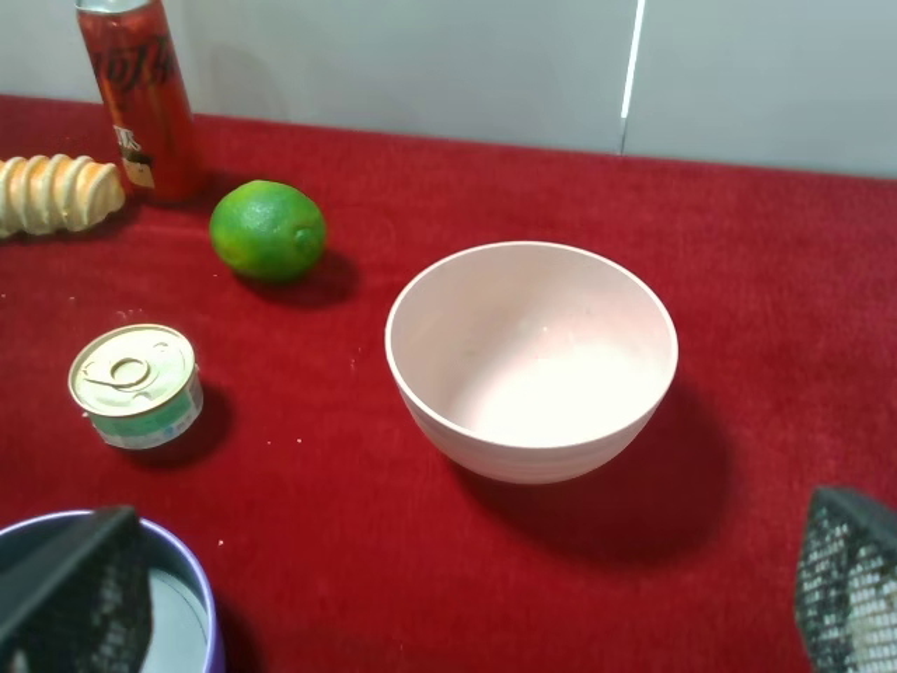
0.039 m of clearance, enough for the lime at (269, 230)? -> no
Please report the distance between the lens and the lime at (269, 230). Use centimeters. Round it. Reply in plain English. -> The camera is separated from the lime at (269, 230) by 53 cm.
